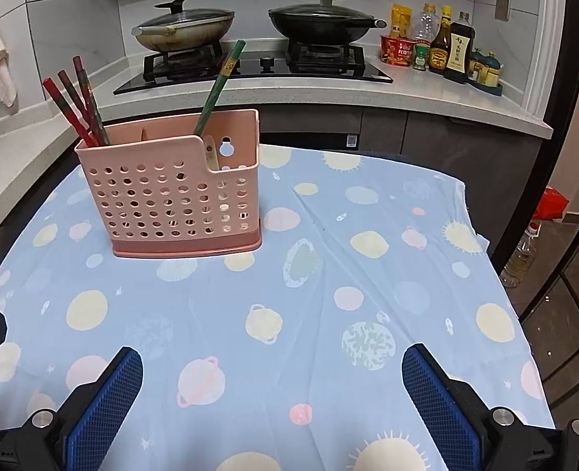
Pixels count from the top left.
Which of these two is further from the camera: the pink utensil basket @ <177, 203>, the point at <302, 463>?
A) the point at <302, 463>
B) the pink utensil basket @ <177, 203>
B
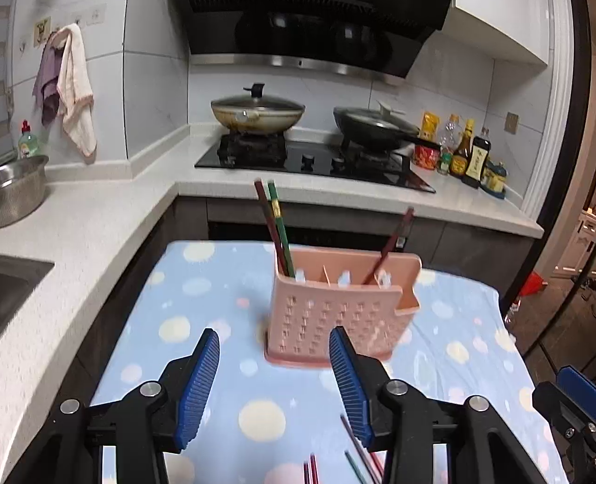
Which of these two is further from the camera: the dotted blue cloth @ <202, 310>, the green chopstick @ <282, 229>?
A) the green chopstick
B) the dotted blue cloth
B
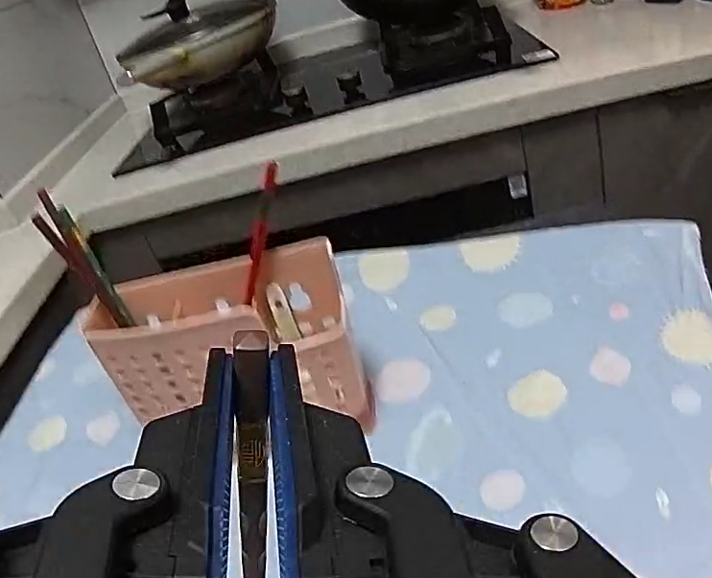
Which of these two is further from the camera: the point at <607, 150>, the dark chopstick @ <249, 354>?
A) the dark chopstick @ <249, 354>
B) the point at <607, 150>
B
